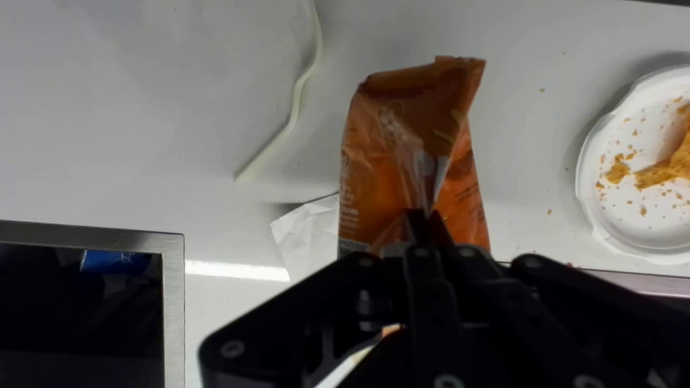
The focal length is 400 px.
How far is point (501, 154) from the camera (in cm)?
30.2
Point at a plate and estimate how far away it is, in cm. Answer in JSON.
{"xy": [636, 229], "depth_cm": 31.5}
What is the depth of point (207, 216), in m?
0.31
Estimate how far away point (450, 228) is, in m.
0.17
